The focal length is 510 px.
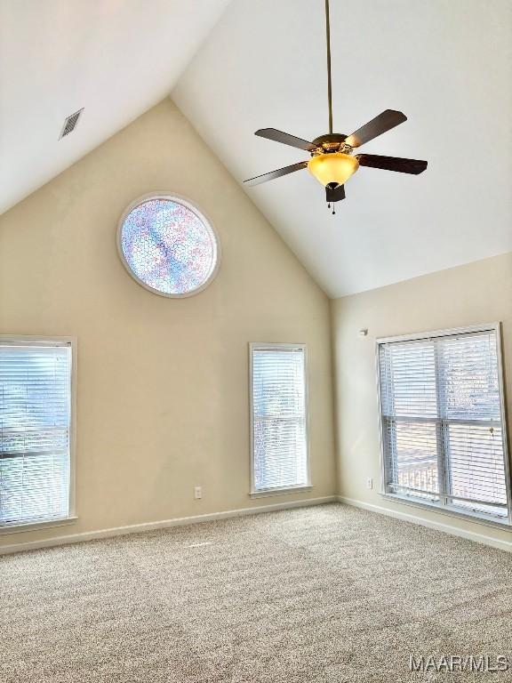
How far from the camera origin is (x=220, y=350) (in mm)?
5566

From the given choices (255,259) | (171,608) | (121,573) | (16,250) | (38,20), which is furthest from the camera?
(255,259)

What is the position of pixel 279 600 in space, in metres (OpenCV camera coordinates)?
(0.16, 1.72, 3.35)

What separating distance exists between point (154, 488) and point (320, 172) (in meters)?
3.60

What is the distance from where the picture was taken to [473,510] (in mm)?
4543

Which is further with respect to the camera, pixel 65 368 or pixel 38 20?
pixel 65 368

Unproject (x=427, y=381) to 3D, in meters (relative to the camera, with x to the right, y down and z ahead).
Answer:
(1.71, 0.40, 5.04)

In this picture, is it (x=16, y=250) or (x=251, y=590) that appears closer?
(x=251, y=590)

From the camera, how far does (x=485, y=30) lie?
10.2 feet

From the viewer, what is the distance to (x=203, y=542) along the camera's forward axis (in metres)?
4.63

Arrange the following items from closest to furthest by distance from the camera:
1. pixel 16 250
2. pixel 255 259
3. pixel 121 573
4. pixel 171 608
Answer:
pixel 171 608, pixel 121 573, pixel 16 250, pixel 255 259

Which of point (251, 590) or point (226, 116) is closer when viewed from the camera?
point (251, 590)

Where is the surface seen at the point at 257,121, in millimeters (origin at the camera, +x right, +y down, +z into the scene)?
(13, -2150, 4938)

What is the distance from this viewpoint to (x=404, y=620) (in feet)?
9.94

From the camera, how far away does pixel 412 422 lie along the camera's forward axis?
5203 millimetres

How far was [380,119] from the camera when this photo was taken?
8.07 ft

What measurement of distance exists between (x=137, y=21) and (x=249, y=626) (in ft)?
12.1

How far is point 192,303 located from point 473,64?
331cm

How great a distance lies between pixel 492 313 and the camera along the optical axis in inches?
174

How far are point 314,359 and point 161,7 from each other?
4.02 meters

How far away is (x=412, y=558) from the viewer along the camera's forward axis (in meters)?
4.11

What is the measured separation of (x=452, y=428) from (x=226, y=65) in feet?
13.0

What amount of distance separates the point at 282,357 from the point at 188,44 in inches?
130
